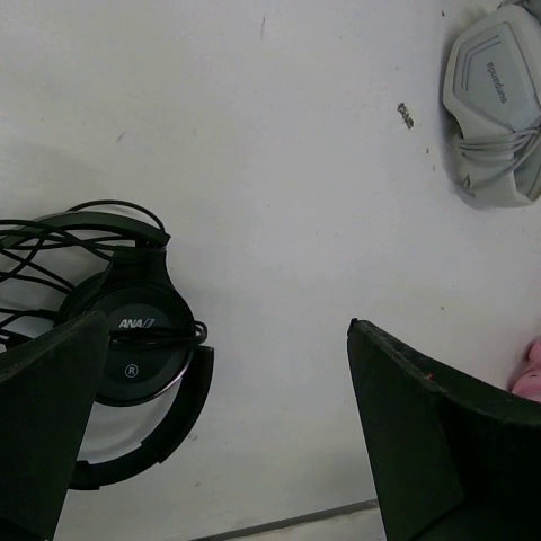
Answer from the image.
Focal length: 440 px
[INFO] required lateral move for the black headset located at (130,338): left
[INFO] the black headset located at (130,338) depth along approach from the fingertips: 0.03 m
